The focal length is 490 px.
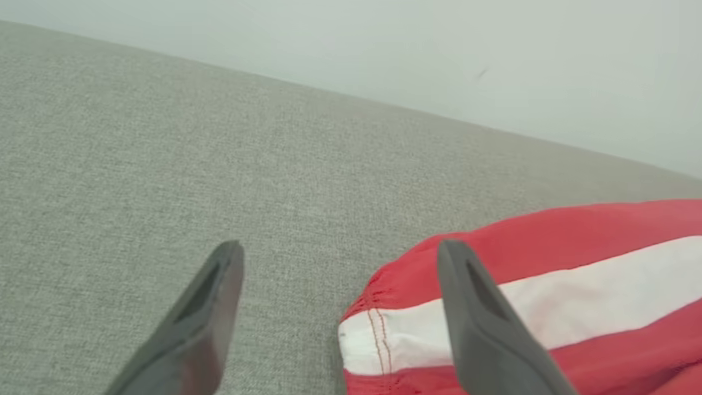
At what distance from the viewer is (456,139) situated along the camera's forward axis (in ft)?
1.25

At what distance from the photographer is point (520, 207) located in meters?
0.31

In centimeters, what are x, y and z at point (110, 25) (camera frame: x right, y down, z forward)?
(-26.0, -18.6, 52.6)

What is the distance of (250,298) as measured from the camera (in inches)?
7.78

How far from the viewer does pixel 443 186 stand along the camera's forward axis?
0.31 m

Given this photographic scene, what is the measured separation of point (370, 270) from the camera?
228 millimetres

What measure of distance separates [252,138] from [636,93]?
0.52 metres

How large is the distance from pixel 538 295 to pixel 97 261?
0.19 meters

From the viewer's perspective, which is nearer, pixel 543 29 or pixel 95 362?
pixel 95 362

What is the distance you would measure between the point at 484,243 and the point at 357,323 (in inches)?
2.96

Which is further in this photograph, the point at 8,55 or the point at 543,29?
the point at 543,29

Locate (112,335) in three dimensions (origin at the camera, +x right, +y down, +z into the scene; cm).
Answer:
(-8.8, 5.1, 17.0)

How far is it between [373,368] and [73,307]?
11.5 cm

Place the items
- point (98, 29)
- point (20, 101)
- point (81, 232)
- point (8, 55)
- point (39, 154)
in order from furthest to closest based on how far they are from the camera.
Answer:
point (98, 29) > point (8, 55) > point (20, 101) > point (39, 154) > point (81, 232)

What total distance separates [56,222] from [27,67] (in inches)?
6.29

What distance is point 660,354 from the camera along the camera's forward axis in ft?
0.57

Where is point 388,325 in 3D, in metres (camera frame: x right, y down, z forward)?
(0.014, 0.048, 0.178)

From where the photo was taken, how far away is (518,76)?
0.58m

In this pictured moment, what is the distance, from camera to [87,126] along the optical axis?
26.6 centimetres

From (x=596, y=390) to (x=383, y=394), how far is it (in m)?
0.07

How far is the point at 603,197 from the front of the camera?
0.36 metres

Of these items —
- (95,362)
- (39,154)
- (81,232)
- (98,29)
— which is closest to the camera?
(95,362)

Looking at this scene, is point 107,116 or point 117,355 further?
point 107,116
